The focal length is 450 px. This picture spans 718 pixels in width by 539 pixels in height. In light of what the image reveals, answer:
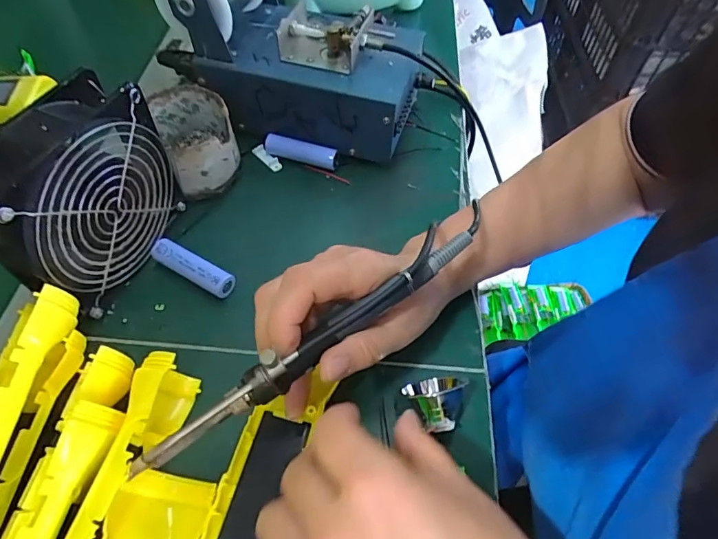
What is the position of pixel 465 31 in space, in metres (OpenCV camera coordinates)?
(0.252, -0.565, 1.075)

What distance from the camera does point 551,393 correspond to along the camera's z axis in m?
0.243

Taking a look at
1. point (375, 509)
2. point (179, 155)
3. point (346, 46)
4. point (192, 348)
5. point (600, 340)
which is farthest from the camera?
point (346, 46)

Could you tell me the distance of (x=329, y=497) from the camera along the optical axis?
17.9 centimetres

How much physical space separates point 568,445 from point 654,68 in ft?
3.428

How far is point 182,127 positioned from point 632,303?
0.377 meters

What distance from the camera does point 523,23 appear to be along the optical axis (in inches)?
72.06

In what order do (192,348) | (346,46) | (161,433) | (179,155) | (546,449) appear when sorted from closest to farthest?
(546,449) < (161,433) < (192,348) < (179,155) < (346,46)

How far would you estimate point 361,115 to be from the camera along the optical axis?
37.0 centimetres

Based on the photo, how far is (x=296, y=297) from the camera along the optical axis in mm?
217

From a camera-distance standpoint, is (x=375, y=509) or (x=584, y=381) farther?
(x=584, y=381)

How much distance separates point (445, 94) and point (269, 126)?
0.177 metres

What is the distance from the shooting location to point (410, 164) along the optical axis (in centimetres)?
41.2

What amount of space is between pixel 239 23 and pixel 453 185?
0.232 metres

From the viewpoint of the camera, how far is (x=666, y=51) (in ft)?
3.071

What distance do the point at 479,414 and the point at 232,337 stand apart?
173mm

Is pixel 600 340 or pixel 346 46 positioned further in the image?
pixel 346 46

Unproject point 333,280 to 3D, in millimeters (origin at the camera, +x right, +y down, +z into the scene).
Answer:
(-13, 6, 229)

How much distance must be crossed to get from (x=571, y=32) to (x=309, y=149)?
1177mm

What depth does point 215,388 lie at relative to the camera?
0.963 feet

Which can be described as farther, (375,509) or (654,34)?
(654,34)

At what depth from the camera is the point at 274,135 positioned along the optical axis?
40.1 centimetres

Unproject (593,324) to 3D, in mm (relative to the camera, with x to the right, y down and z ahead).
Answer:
(112, 26, 215)
